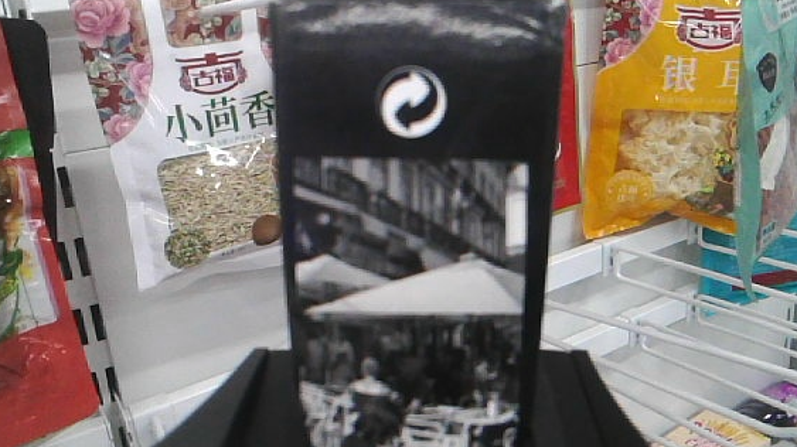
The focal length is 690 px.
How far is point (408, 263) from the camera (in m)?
0.08
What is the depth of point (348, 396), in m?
0.09
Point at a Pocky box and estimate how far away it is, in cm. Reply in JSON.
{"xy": [419, 89], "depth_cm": 7.4}
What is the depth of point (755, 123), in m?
0.34
